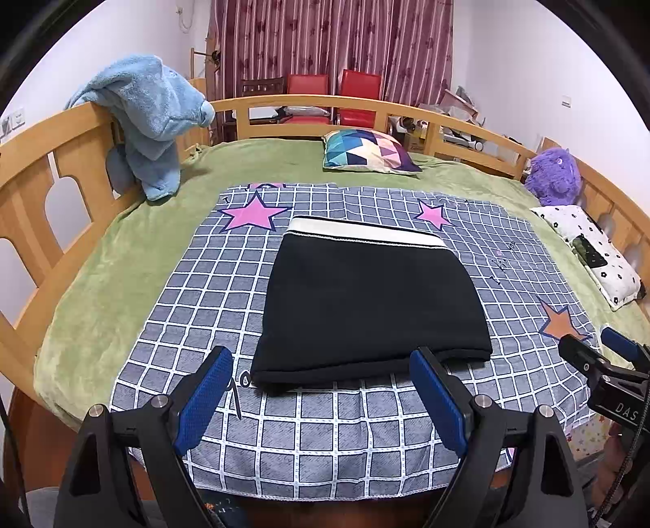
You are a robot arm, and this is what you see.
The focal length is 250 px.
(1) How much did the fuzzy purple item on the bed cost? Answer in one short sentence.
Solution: I can't tell its price from the photo.
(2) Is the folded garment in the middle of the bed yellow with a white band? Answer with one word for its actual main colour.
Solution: Black
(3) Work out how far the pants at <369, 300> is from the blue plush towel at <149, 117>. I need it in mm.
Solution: approx. 676 mm
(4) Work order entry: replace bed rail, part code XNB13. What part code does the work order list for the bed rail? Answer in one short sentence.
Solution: The part code listed is XNB13.
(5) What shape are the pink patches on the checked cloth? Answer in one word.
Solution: Stars
